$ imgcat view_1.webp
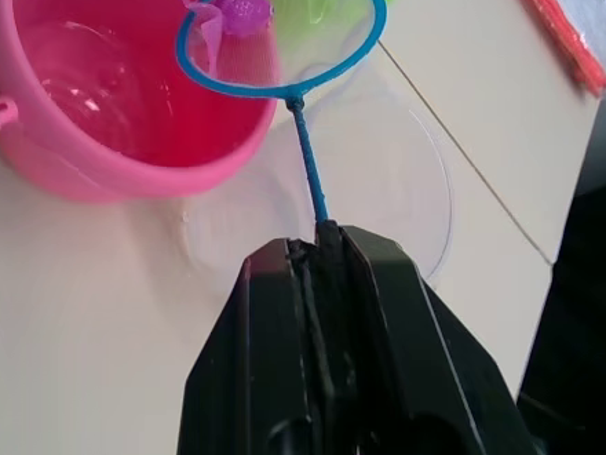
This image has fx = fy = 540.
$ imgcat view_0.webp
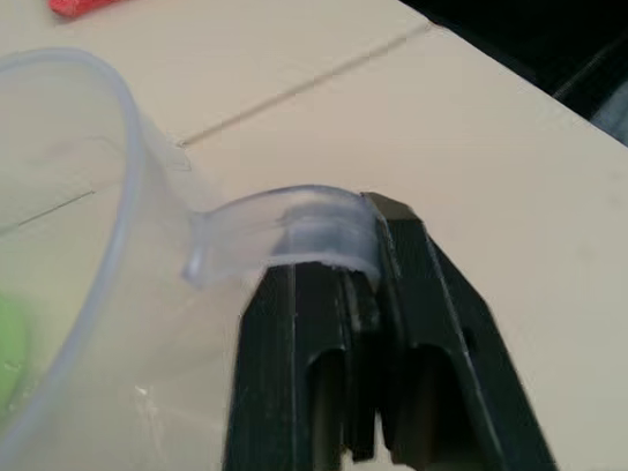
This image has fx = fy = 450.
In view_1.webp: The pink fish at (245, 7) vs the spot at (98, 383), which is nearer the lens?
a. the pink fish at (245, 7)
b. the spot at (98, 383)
a
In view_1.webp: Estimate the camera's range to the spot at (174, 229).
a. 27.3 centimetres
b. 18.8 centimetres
a
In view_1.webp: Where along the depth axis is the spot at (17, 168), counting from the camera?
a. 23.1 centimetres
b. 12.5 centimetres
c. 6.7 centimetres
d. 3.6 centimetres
a
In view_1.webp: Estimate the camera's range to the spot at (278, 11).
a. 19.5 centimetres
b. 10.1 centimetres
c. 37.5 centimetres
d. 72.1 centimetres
a
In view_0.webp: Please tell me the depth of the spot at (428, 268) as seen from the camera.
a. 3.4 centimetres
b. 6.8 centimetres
b
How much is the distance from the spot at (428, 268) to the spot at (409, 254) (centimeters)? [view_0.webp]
0.4 centimetres
